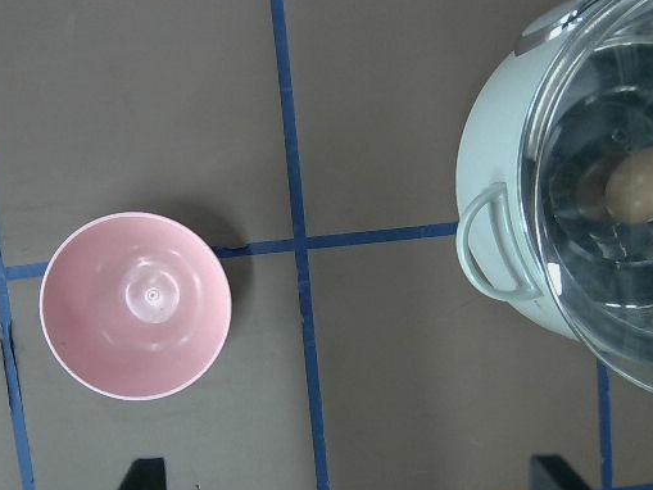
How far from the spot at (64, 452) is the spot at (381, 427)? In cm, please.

roughly 26 centimetres

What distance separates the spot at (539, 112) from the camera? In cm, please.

roughly 35 centimetres

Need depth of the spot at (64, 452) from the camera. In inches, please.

roughly 18 inches

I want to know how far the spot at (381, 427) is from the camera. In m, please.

roughly 0.49 metres

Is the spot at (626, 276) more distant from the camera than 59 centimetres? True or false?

false

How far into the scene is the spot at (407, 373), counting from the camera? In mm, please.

roughly 485 millimetres

